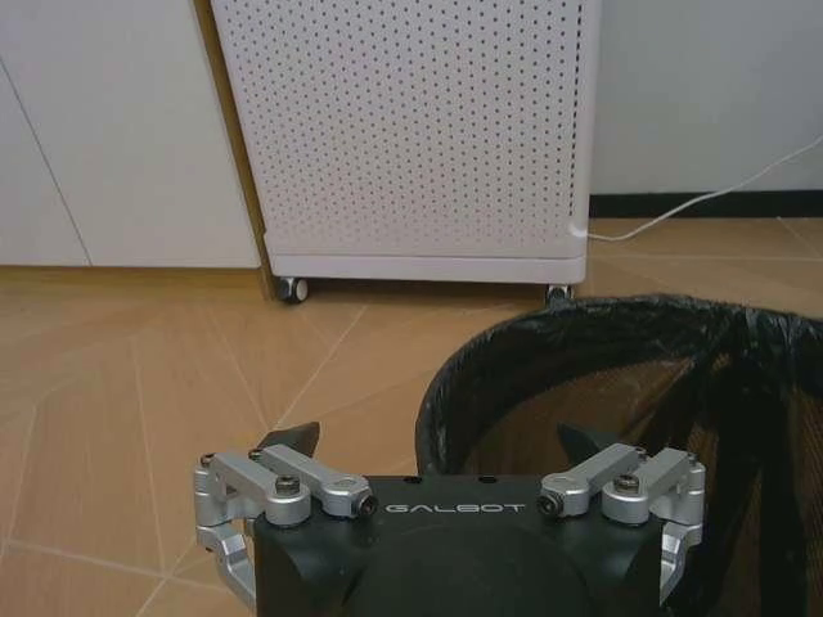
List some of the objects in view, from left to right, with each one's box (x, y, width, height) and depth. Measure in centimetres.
- white cupboard: [0, 0, 258, 267], 82.8 cm
- white perforated metal cabinet: [212, 0, 387, 283], 75.4 cm

